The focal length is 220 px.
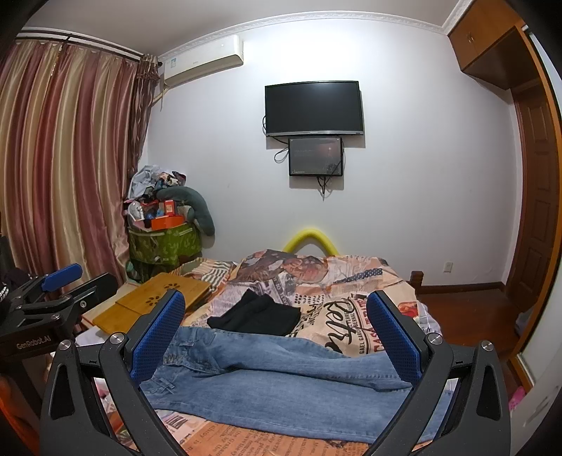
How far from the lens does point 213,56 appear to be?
4.570 ft

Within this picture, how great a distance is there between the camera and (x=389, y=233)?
5.057ft

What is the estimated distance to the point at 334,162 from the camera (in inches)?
57.25

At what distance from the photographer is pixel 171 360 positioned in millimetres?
451

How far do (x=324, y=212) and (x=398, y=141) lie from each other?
82.8 cm

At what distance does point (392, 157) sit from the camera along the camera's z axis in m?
1.39

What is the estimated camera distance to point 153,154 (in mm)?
1933

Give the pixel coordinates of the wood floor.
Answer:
[467,315]

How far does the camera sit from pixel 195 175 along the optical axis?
1.86 m

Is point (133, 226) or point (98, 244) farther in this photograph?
point (133, 226)

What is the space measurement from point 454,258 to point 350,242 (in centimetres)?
102.7

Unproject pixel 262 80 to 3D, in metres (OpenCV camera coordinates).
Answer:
(-0.099, -1.273, 1.487)

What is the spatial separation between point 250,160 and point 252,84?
0.69 meters

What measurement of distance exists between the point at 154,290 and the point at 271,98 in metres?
1.51

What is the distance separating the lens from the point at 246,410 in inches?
10.50

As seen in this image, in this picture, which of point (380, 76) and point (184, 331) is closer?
point (184, 331)

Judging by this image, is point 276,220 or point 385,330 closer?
point 385,330

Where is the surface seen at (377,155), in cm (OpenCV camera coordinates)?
(77.3, -58.1, 142.0)
